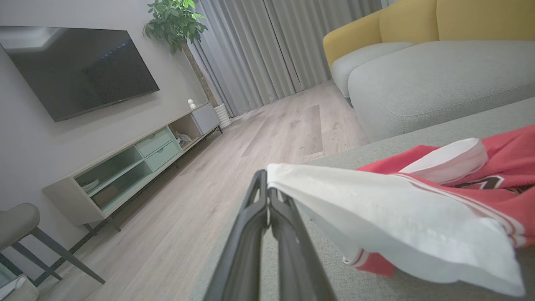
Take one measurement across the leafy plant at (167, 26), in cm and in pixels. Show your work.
Actual span ≈ 78.5 cm
Endpoints: (144, 26), (206, 26)
Apparent span = 206 − 144 = 62 px
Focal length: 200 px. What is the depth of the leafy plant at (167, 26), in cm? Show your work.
Distance = focal length × actual span ÷ apparent span = 200 × 78.5 ÷ 62 = 253.2 cm
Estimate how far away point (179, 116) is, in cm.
232.9
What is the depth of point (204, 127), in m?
2.659
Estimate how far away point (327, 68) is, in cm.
334.6
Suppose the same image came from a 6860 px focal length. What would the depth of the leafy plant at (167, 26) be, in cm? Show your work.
Distance = focal length × actual span ÷ apparent span = 6860 × 78.5 ÷ 62 = 8685.6 cm
